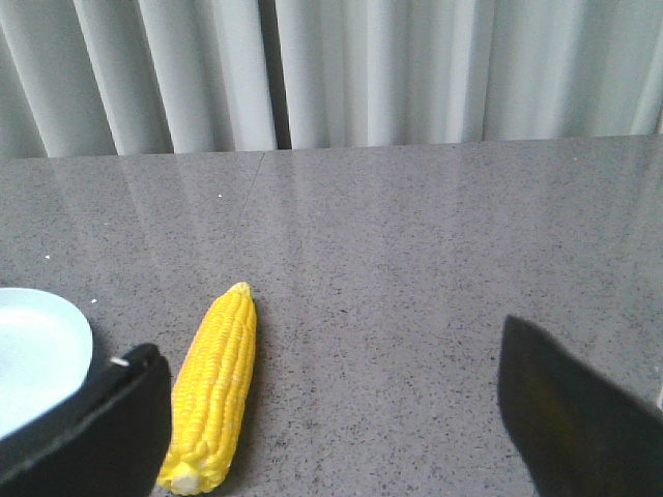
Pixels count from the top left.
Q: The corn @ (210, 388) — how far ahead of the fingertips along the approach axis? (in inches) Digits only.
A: 6.4
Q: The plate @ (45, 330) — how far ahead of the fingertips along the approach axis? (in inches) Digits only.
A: 10.9
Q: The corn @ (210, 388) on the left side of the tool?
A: yes
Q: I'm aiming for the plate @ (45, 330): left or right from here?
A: left
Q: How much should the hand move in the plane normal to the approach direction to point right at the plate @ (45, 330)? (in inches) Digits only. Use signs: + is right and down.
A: [-9.5, 6.1]
